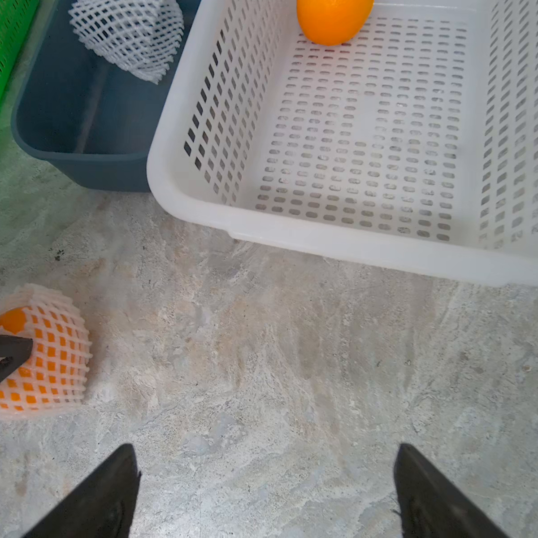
How far do I shift left or right to line up with the orange seen at <330, 19> (centimeters)? Digits only. Count left as positive.
=> -6.3
Align with the white basket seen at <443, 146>: left or right?
=> right
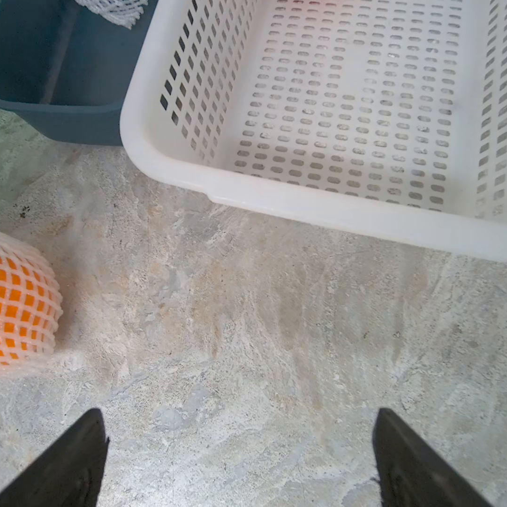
How far do I shift left or right to line up with the white basket seen at <462, 86> (centimeters)? Digits only. Use signs: + is left.
=> -19.1
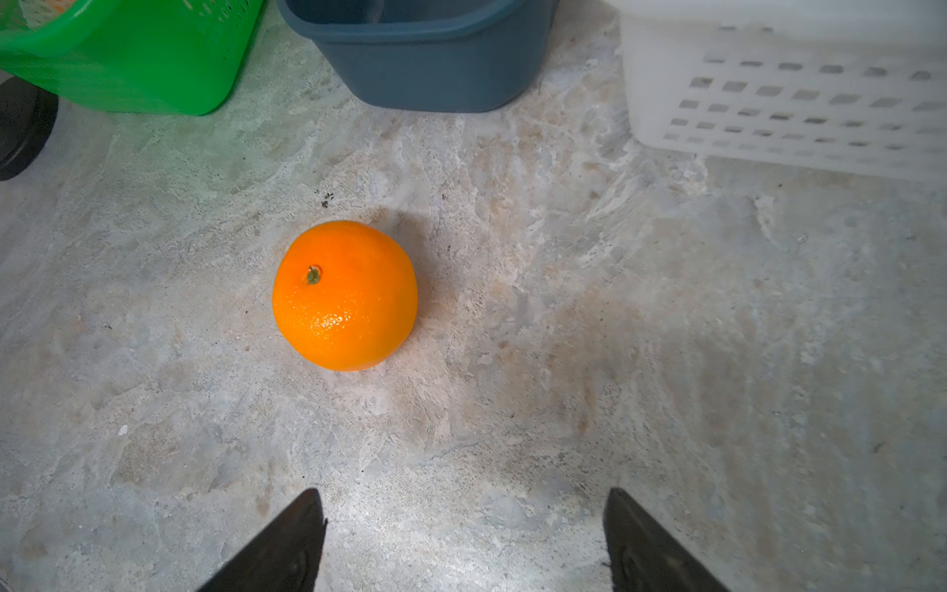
How far do I shift left or right to line up with the white basket seen at <830, 97> (centimeters)? Digits only. Positive means left.
=> -12.7
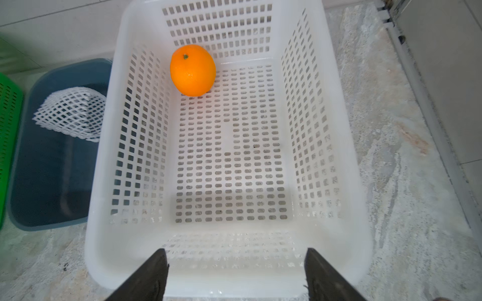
How far do I shift left or right to line up with the orange (centimeters)? Digits only. Count left as positive.
=> 6.5
